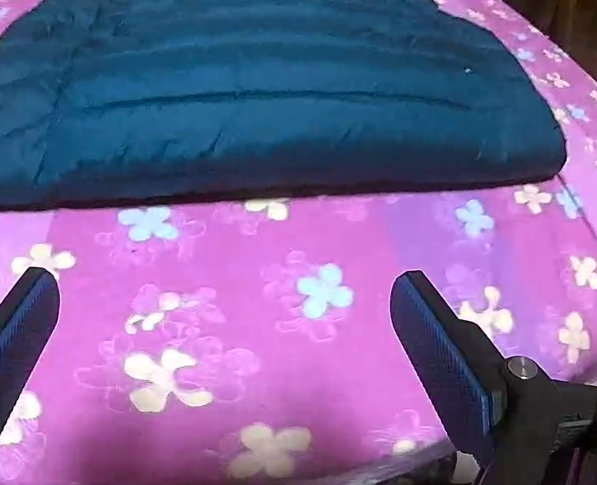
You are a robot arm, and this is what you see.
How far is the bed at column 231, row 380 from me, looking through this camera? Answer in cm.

24.7

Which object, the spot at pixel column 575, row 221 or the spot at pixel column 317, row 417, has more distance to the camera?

spot at pixel column 575, row 221

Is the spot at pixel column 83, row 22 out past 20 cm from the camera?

Yep

